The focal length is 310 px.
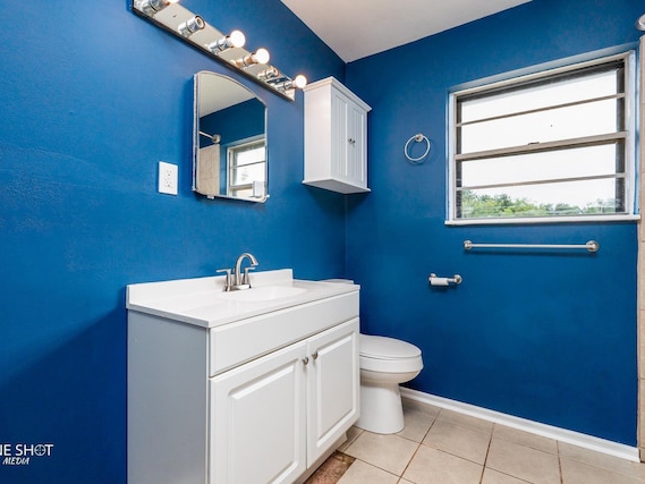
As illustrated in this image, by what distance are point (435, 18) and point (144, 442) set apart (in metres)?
2.62

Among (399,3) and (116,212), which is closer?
(116,212)

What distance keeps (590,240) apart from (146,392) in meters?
2.17

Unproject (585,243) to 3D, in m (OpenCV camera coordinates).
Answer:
(1.40, 0.01, 1.64)

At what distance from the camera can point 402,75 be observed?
7.15 ft

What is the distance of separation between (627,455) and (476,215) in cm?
143

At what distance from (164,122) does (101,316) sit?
774mm

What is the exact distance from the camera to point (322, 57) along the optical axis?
2167mm

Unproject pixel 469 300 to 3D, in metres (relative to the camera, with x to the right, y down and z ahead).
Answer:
(0.93, 0.37, 1.95)

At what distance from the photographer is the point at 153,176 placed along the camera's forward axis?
121 centimetres

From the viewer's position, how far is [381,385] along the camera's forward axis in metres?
1.75

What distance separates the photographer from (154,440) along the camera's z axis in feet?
3.43

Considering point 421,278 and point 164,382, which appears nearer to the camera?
point 164,382

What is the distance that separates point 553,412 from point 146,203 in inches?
91.2

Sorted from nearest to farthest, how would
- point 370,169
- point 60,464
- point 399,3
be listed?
point 60,464, point 399,3, point 370,169

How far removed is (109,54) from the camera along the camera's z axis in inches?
42.9

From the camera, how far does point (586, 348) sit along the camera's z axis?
165cm

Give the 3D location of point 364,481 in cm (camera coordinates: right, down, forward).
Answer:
(19, 106, 137)

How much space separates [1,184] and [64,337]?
0.49m

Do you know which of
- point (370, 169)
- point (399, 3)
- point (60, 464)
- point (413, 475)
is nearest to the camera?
point (60, 464)

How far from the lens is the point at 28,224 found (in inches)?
36.1

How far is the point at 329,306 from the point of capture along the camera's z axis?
142 centimetres

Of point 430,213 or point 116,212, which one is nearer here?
point 116,212
